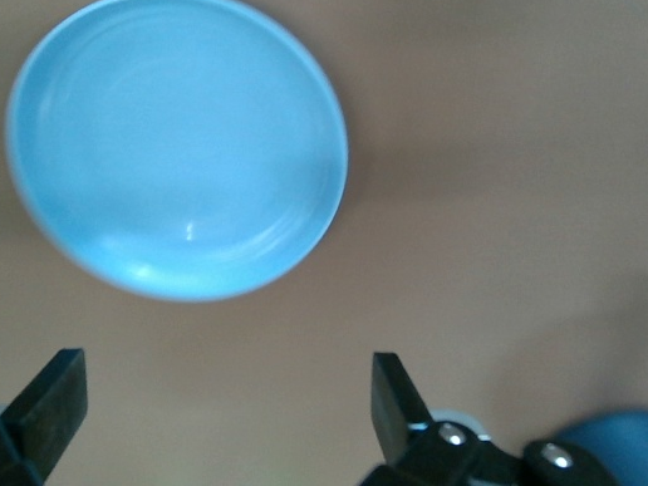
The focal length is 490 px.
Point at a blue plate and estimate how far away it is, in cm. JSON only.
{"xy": [177, 133], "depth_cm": 29.9}
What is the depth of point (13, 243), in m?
0.345
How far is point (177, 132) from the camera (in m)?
0.299
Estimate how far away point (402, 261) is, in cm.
34.7
